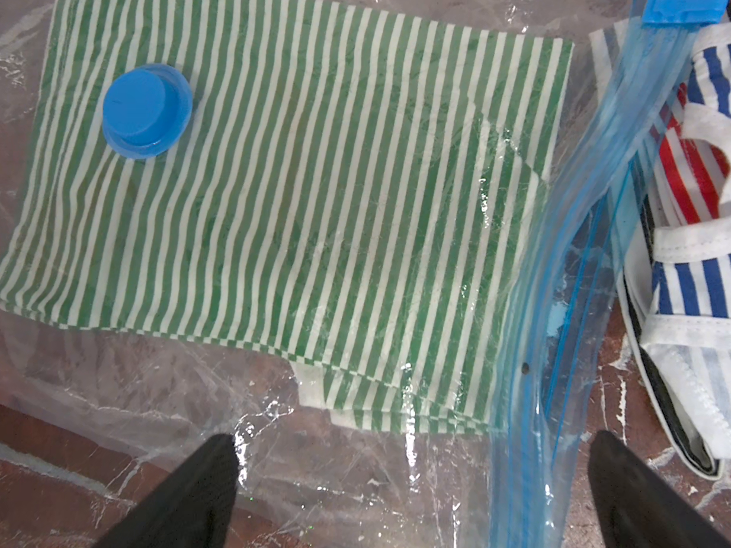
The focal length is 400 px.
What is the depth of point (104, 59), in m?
0.241
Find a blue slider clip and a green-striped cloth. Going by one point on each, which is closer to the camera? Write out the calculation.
Blue slider clip: pixel (677, 5), depth ~ 17.6 cm
Green-striped cloth: pixel (318, 235), depth ~ 21.7 cm
Compare the depths: 17.6 < 21.7
Closer: blue slider clip
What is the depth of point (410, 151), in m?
0.220
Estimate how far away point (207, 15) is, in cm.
23.9
